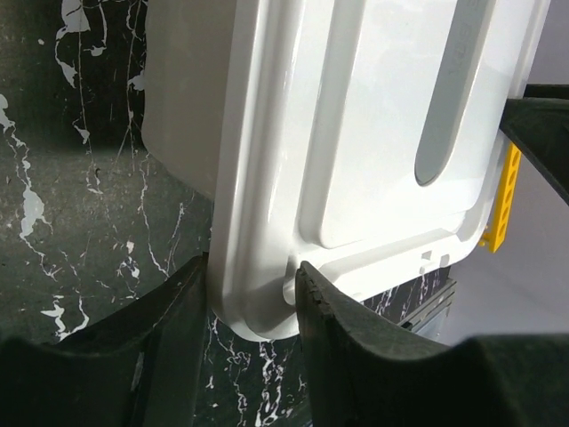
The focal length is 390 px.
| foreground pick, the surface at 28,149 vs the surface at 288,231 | surface at 288,231 |
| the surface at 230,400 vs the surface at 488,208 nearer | surface at 488,208 |
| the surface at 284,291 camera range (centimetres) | 14.5 |
